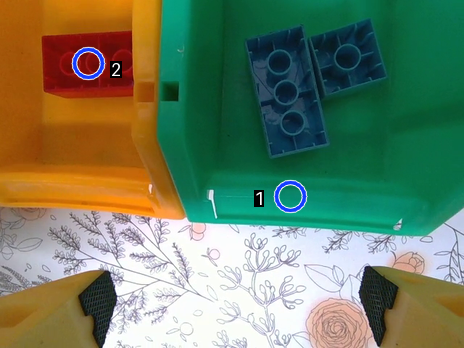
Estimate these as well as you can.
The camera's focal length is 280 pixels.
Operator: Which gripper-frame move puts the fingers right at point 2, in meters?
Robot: 0.08 m left; 0.06 m up; 0.10 m forward
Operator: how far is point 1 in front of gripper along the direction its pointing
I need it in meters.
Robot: ~0.04 m
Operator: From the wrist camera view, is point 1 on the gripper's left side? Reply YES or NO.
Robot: NO
